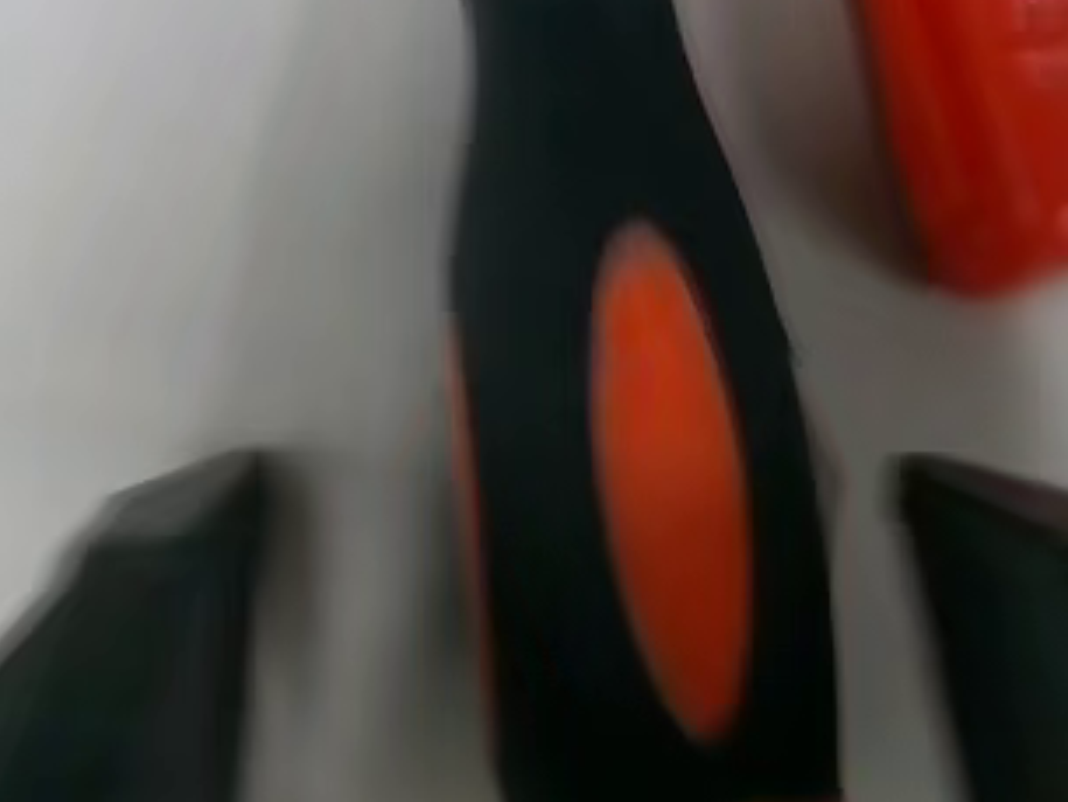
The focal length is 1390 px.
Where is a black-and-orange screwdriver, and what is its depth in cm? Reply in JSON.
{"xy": [628, 530], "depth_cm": 8.8}
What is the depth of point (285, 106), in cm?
11.7
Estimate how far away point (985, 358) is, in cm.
11.3
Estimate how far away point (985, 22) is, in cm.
10.6
